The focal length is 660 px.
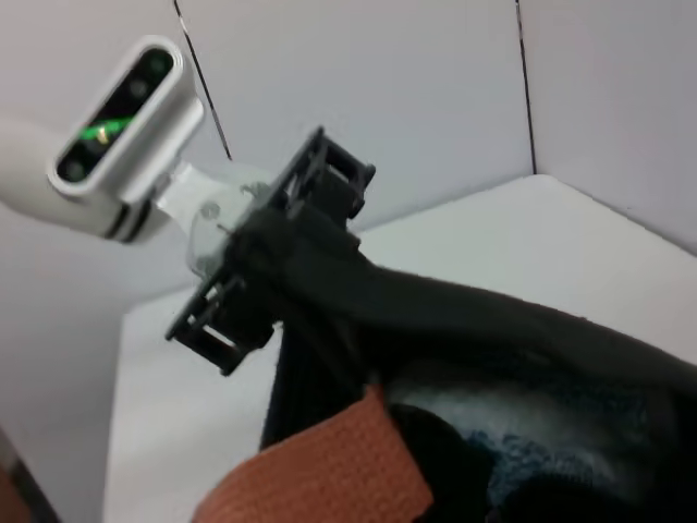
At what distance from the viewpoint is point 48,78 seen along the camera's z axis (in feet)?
2.324

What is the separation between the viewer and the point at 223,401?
619 mm

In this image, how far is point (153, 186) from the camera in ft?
1.037

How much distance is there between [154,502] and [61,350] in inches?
15.13

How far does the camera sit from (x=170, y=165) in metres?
0.315

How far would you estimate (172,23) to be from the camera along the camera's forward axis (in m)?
0.720

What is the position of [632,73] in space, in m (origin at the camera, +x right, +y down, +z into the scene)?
(0.273, -0.188, 0.659)

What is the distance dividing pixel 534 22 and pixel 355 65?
22.1cm

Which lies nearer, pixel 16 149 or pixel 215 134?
pixel 16 149

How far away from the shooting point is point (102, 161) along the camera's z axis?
0.291m

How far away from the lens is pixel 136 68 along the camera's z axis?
288 millimetres

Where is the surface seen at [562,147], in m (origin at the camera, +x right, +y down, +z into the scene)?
(0.260, -0.146, 0.836)

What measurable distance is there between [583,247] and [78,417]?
673mm

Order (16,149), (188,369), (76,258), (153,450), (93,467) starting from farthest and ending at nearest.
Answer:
(93,467) → (76,258) → (188,369) → (153,450) → (16,149)

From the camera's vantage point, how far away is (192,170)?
31.7 cm

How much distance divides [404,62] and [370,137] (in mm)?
99

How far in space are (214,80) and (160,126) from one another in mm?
482

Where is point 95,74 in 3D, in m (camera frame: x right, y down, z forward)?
(-0.281, -0.204, 0.719)

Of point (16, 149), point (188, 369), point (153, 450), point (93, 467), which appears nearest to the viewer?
point (16, 149)

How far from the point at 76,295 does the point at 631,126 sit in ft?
2.173

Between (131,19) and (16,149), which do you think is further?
(131,19)

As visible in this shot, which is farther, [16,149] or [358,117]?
[358,117]

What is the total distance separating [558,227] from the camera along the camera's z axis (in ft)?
2.508
